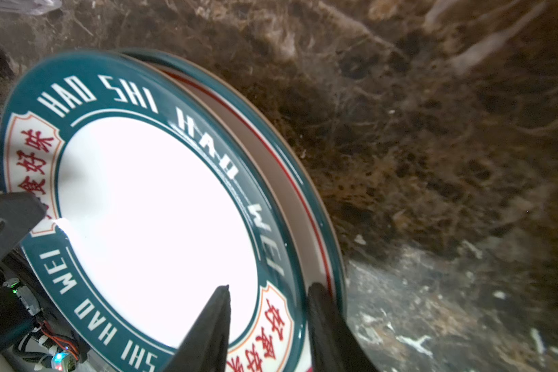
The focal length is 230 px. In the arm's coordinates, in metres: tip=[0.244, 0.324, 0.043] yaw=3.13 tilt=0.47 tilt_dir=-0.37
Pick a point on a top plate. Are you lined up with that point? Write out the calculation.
Top plate: pixel (164, 224)
Going straight down, the gripper lands at: (274, 283)
Gap right in the picture ≈ -0.076 m
Gap up in the picture ≈ 0.003 m
Picture right, in the arm's axes = (cos(yaw), sin(yaw)) = (cos(3.13), sin(3.13)) = (-1.000, 0.012)
Picture up, in the arm's axes = (-sin(yaw), cos(yaw)) = (-0.012, -1.000)
Move = gap right * picture right + gap up * picture up = -0.076 * (-1.000, 0.012) + 0.003 * (-0.012, -1.000) = (0.076, -0.004) m
Target = tip + move = (0.244, 0.324) + (0.076, -0.004) = (0.320, 0.320) m
Distance to move = sqrt(0.076^2 + (-0.004)^2) = 0.076 m
Lined up (within 0.02 m)? 0.076 >= 0.02, so no
